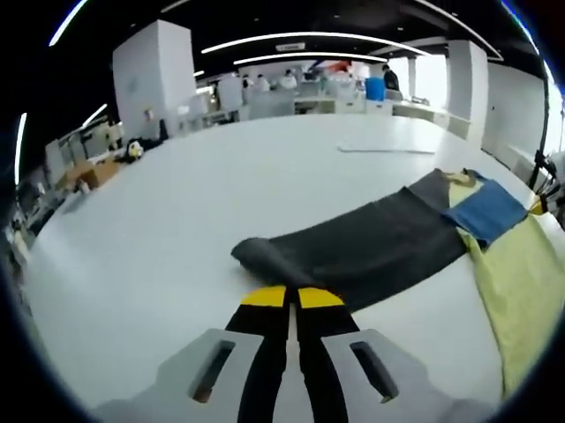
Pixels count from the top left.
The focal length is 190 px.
| farther from lens, the broad white table at (177,211) or the long dark grey fabric sleeve at (362,253) | The broad white table |
| measured depth of the spot at (257,190) | 29.4 cm |
| the spot at (220,322) depth value | 12.7 cm |
| distance the broad white table at (177,211) to the long dark grey fabric sleeve at (362,253) | 27.5 cm |
| the spot at (308,221) camera distance | 22.3 cm |
| the spot at (380,166) distance from viewpoint | 33.2 cm |
